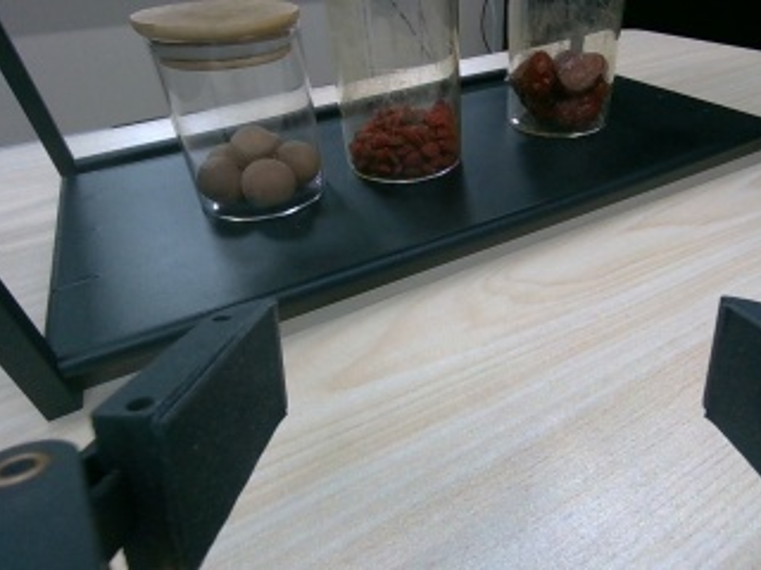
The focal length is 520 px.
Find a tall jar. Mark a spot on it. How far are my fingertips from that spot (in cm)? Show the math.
Where the fingertips would meet: pixel (500, 315), depth ≈ 11.2 cm
Tall jar: pixel (393, 34), depth ≈ 23.3 cm
Ahead = object depth - fingertip depth = 23.3 - 11.2 = 12.1 cm
Right of the fingertips ≈ -3.7 cm
Down from the fingertips ≈ -12.0 cm
Distance = sqrt(ahead^2 + right^2 + down^2) = sqrt(12.1^2 + (-3.7)^2 + (-12.0)^2) = 17.4 cm
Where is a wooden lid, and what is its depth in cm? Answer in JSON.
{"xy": [229, 24], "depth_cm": 19.9}
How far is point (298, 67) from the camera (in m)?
0.230
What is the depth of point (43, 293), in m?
0.224
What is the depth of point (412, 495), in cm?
14.0
